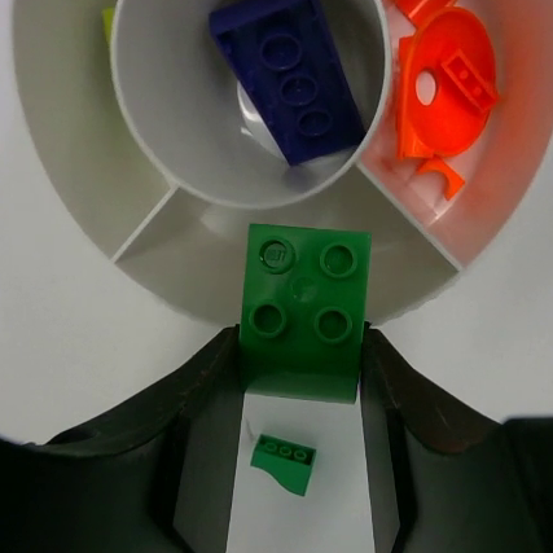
Could you tell me how long the green four-stud brick located at (304, 299) is in the real world?
(A) 2.2 cm
(B) 4.6 cm
B
I need to know which of the small green brick located at (284, 461) and the purple brick located at (290, 84) is farther from the camera.
(A) the purple brick
(B) the small green brick
B
What's the depth to the round white dish?
(A) 15.2 cm
(B) 32.8 cm
A
Between the round white dish located at (74, 211) and the green four-stud brick located at (304, 299), what's the distance?
(A) 1.0 cm
(B) 2.0 cm
(C) 3.9 cm
(D) 7.8 cm
D
open gripper how much for the green four-stud brick located at (304, 299)?
(A) 3.2 cm
(B) 1.5 cm
A
